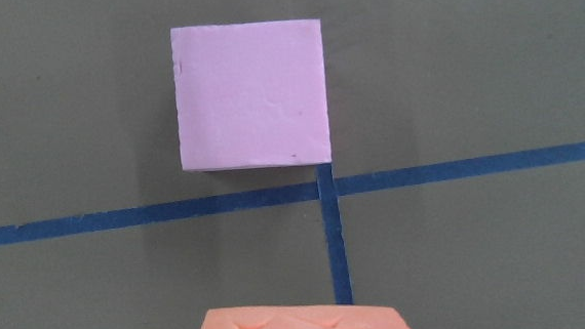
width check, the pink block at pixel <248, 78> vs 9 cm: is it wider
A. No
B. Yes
A. No
